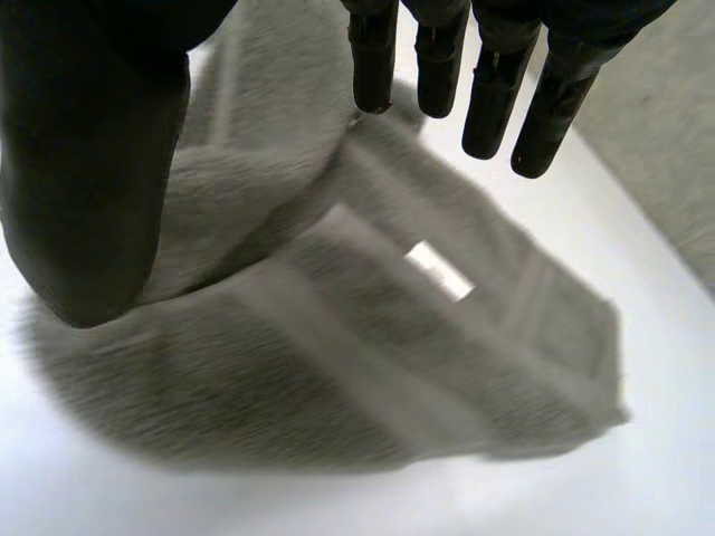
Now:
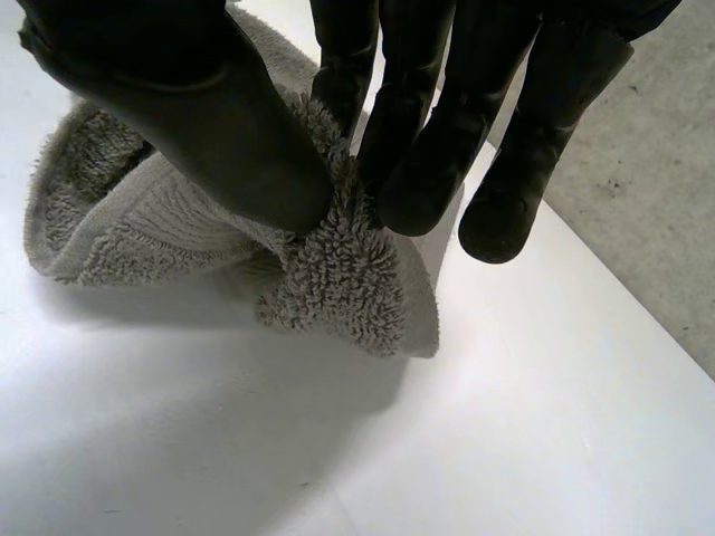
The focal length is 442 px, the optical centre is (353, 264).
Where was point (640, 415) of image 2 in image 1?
out of view
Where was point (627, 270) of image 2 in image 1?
out of view
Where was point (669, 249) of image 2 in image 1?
out of view
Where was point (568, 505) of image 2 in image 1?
out of view
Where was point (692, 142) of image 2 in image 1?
out of view
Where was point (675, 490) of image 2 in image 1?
out of view
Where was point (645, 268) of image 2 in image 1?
out of view
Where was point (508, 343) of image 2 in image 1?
out of view
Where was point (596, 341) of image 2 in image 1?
out of view
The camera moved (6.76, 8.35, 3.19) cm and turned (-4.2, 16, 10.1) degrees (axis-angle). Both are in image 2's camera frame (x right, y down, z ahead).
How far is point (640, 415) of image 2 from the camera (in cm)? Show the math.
In image 1: out of view, so can't triangulate
Estimated depth ~ 34.4 cm
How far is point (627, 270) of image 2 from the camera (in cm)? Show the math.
In image 1: out of view, so can't triangulate
Estimated depth ~ 57.2 cm
